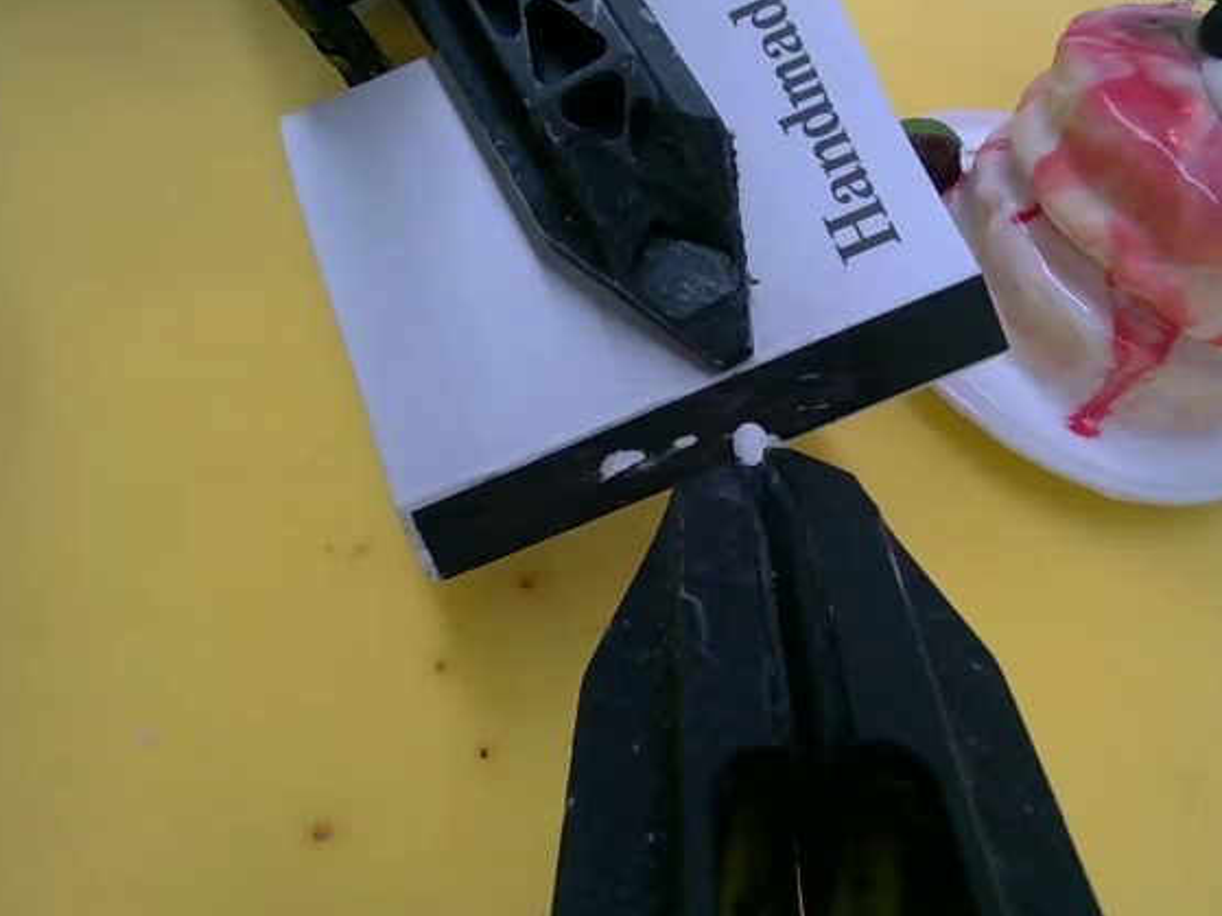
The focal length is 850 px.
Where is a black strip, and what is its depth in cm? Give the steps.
Location: (910, 346)
Opposite edges: (424, 545), (993, 312)
Span in pixels = sqrt((993 - 424)^2 + (545 - 312)^2) = 615 px
Physical span: about 8.2 cm
Depth = focal length * physical span / span in pixels = 850 * 8.2 / 615 = 11.3 cm
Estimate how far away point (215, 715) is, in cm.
12.3
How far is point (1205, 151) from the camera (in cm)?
15.1
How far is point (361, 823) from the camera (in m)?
0.121
